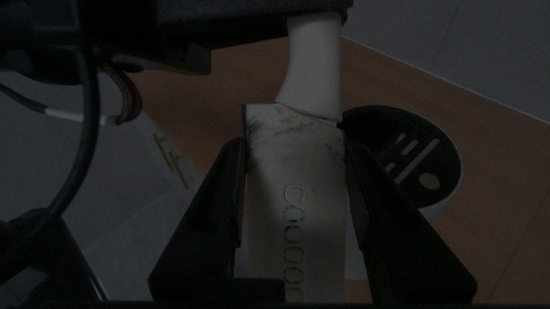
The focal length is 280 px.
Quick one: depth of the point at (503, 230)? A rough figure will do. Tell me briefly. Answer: Close to 0.46 m.
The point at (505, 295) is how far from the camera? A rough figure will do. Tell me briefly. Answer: The point at (505, 295) sits about 0.39 m away.
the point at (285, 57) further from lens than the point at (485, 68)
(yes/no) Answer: Yes
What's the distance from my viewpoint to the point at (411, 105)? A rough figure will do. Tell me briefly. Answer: It's 0.66 m away.
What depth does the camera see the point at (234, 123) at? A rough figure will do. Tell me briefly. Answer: It's 0.65 m away.
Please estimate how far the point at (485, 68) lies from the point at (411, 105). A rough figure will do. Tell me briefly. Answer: Close to 0.17 m.
